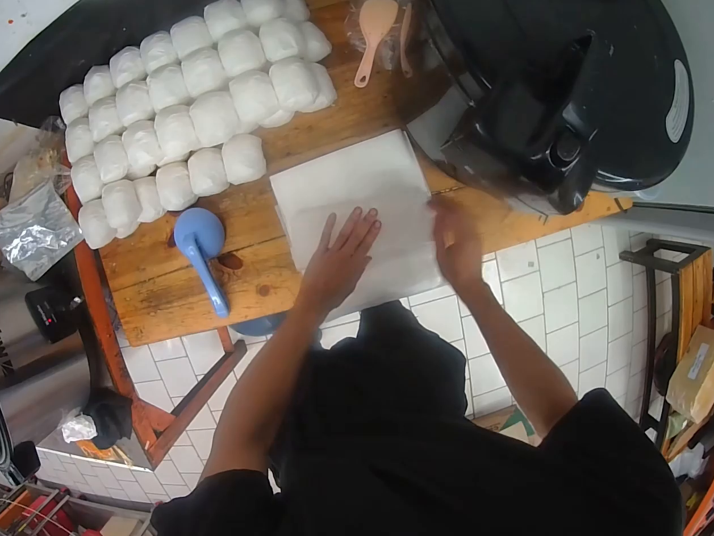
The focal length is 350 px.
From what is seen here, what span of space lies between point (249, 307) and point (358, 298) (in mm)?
204

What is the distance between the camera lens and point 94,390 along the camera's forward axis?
22.52 inches

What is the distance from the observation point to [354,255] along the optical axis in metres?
0.57

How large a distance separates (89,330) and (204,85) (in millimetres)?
552

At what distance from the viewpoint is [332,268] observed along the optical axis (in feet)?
1.82

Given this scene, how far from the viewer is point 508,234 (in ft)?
2.02

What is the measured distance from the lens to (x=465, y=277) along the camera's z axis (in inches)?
19.50

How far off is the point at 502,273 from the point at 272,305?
3.795 ft

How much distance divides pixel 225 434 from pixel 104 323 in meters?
0.54

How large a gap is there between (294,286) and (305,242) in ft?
0.28

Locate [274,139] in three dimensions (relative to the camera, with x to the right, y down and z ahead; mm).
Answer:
(-146, -233, 591)

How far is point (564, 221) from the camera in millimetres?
634

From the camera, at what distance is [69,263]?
554mm

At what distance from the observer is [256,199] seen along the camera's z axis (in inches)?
24.24

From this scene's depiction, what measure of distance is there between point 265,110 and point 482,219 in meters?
0.43

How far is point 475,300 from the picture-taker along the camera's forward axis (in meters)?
0.49

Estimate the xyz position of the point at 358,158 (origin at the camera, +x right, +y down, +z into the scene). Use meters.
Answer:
(0.005, -0.194, 0.602)

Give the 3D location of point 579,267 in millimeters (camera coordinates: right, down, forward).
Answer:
(984, -1, 1311)
